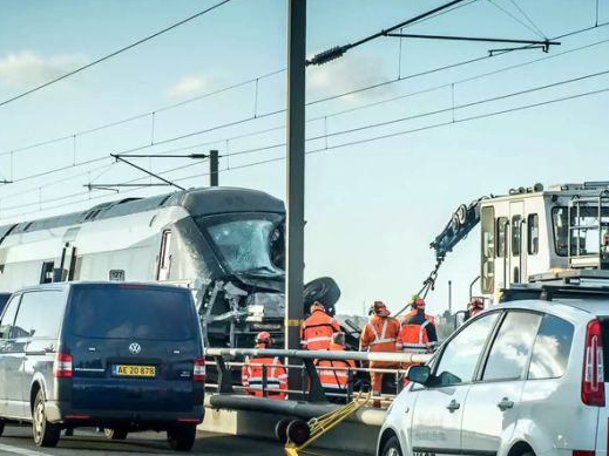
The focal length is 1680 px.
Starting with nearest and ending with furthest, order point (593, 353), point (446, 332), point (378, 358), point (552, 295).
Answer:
1. point (593, 353)
2. point (552, 295)
3. point (378, 358)
4. point (446, 332)

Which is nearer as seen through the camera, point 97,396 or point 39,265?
point 97,396

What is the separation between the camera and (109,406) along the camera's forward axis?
18.6 m

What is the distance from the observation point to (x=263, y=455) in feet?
61.9

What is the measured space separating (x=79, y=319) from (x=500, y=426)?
9.11 m

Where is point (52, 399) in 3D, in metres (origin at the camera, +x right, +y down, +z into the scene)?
(-2.76, 1.88, 18.58)

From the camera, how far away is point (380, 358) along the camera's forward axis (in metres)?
17.1

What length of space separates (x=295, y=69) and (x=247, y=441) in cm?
479

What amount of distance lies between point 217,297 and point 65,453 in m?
12.9

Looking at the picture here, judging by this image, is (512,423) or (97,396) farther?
(97,396)

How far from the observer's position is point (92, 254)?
36196 mm

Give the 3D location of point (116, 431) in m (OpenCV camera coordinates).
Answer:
(-2.30, 2.50, 20.76)

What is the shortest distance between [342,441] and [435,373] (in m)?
7.02

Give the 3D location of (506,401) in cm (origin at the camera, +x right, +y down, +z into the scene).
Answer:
(124, 106, 1029)

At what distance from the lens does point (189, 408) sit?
745 inches

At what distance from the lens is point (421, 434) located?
38.1 feet

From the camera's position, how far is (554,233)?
83.2 ft

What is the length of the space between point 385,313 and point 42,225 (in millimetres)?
19482

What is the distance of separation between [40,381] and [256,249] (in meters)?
13.6

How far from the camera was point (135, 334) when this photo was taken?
1876cm

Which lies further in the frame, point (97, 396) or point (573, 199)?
point (573, 199)

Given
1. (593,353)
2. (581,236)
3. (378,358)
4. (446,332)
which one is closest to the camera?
(593,353)

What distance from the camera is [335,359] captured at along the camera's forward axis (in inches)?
732
